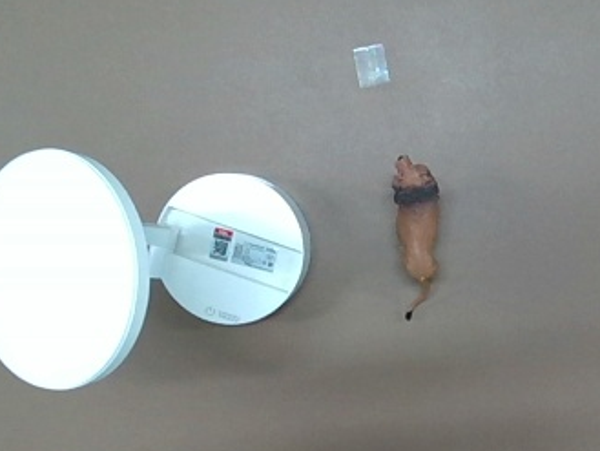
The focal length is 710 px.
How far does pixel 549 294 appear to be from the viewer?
555mm

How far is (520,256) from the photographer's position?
0.558 metres

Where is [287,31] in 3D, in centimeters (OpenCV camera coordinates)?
(-0.8, -15.0, 57.9)

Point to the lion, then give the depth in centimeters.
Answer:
[418, 234], 52.4 centimeters

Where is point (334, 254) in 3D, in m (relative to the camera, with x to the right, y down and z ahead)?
(0.029, 0.025, 0.582)

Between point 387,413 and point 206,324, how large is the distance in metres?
0.169

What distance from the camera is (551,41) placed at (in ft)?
1.797

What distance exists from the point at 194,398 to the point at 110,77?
10.65 inches

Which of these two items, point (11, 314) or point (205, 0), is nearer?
point (11, 314)

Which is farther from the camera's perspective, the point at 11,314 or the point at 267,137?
the point at 267,137

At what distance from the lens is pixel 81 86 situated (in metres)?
0.607

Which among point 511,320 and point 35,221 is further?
point 511,320

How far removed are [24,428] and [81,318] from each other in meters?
0.337

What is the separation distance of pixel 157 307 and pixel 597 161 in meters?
0.379

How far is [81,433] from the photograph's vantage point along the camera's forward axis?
0.622 meters

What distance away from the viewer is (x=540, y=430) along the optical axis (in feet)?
1.834

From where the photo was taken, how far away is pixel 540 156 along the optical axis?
1.812ft

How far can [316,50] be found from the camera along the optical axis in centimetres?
57.7
